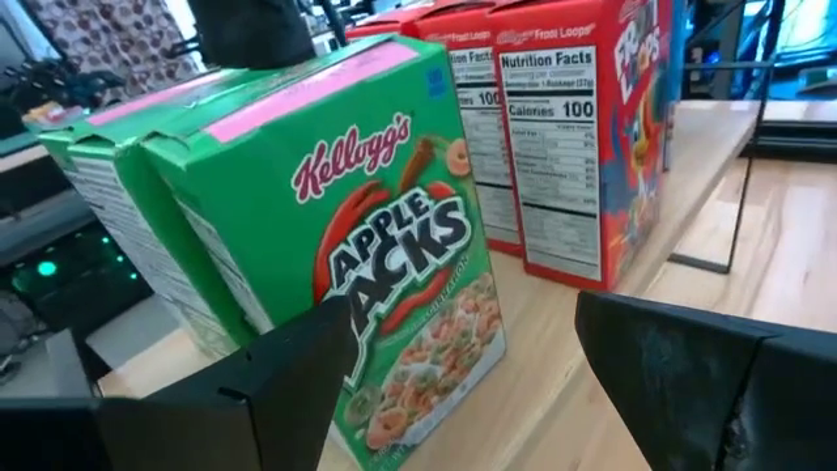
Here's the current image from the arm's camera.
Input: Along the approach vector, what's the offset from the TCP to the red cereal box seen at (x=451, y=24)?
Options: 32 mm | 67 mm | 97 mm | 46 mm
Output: 97 mm
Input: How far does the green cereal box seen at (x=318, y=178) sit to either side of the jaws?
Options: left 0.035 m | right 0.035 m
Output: left 0.035 m
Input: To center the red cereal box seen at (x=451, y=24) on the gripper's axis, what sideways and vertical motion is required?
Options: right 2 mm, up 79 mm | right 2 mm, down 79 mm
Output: right 2 mm, up 79 mm
